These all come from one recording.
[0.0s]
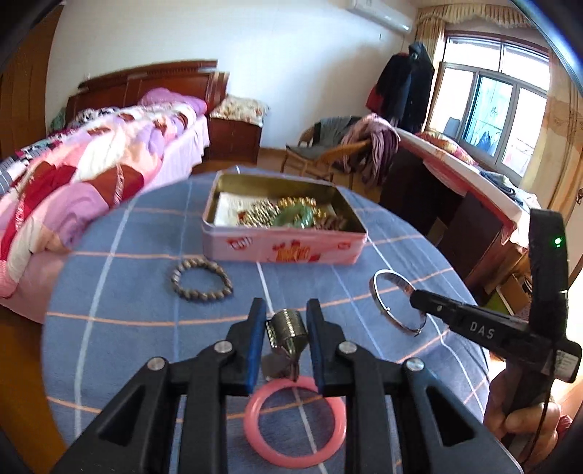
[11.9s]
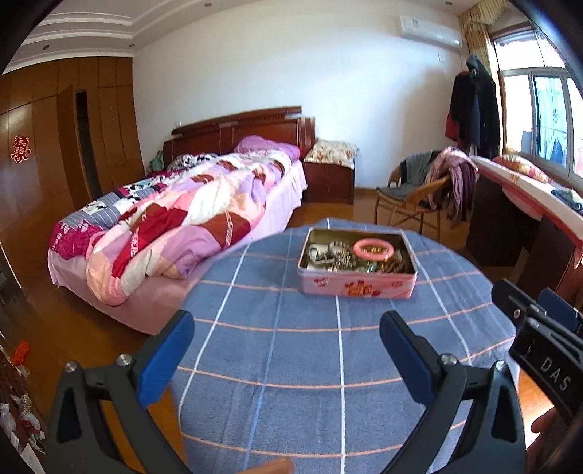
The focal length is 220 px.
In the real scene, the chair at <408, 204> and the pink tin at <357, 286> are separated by 105.5 cm, point to point.
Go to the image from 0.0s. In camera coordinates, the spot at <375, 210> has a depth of 40.9 cm.
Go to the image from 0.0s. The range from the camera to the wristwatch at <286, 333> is 10.6 cm.
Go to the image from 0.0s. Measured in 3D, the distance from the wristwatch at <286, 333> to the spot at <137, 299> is 16.3 cm.
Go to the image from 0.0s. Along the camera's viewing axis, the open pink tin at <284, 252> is 25.6 cm out.
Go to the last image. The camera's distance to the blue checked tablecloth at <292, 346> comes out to 27.8 cm.
